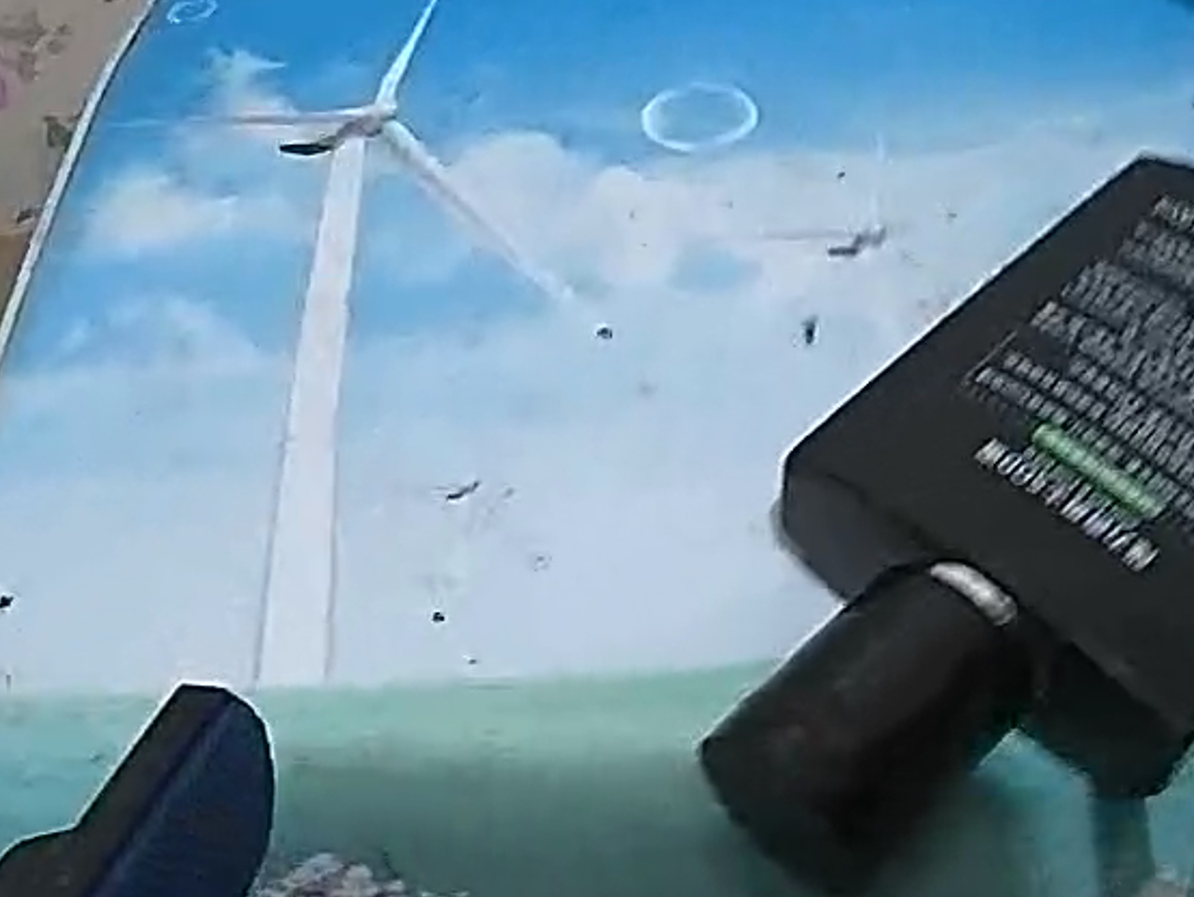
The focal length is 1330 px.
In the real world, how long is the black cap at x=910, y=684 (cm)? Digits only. 3.6
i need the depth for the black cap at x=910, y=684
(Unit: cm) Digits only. 13.1
